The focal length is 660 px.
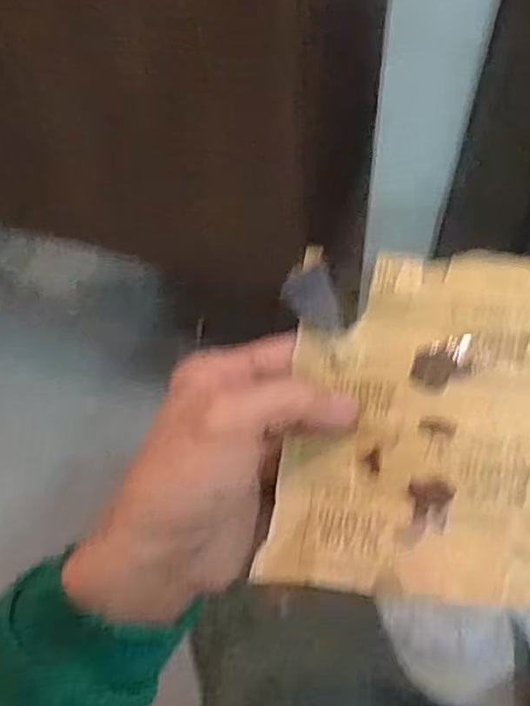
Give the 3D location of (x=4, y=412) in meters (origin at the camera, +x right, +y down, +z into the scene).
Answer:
(-0.377, 0.078, 1.065)

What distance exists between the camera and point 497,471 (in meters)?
0.27

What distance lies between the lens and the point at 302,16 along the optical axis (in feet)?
1.52

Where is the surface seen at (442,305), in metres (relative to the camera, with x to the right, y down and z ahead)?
(0.080, -0.022, 0.289)

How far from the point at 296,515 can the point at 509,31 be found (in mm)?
237

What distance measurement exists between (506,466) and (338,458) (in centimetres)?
7.1

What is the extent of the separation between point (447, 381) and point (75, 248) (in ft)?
3.05

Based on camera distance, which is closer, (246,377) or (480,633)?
(246,377)

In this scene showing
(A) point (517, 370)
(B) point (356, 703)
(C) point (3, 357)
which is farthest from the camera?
(C) point (3, 357)

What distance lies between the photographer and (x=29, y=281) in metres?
1.09

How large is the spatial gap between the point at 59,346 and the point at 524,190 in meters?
0.90

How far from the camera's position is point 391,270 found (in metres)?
0.30

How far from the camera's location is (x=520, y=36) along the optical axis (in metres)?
0.28

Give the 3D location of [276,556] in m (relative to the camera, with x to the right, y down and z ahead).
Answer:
(0.007, 0.079, 0.283)

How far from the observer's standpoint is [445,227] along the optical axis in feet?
1.37

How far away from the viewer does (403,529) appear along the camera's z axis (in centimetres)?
27.3

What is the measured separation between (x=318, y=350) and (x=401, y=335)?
0.04 metres

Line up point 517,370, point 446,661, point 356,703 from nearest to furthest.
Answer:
point 517,370
point 356,703
point 446,661

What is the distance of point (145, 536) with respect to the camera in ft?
0.87

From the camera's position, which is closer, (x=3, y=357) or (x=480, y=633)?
(x=480, y=633)

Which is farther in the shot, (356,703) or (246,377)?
(356,703)

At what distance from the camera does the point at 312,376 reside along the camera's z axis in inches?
11.87

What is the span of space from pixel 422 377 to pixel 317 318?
53 millimetres
